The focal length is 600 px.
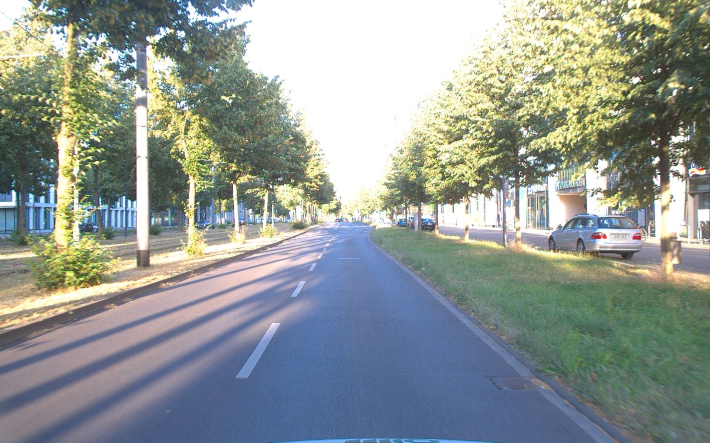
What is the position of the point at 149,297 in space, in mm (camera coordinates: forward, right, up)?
(11999, -4245, -1530)

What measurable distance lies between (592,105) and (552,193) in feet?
153

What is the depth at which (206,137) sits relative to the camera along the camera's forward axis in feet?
74.8

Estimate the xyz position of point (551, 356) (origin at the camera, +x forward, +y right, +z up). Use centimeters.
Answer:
(630, 202, -139)

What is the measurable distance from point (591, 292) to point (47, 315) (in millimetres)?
8830

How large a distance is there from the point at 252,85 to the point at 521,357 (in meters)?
17.3

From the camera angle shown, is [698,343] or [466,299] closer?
[698,343]

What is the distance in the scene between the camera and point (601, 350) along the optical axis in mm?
6168

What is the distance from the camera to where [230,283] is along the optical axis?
14.7 meters

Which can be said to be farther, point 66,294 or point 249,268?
point 249,268

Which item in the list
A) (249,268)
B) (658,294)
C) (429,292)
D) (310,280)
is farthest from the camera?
(249,268)

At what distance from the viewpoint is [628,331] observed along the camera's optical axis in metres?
7.36

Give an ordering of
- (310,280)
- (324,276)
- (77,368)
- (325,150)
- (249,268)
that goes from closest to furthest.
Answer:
(77,368), (310,280), (324,276), (249,268), (325,150)

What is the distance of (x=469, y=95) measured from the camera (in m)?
21.2

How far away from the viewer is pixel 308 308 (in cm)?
1068

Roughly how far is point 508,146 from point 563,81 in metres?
8.85

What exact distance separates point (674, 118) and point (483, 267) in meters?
6.38

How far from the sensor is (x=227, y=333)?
8.26 metres

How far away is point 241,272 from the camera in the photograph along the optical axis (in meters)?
17.8

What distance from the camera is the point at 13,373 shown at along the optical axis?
607 cm

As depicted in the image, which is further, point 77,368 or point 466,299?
point 466,299

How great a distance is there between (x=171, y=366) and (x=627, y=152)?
398 inches

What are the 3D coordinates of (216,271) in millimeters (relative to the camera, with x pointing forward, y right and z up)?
(18178, -4407, -1554)
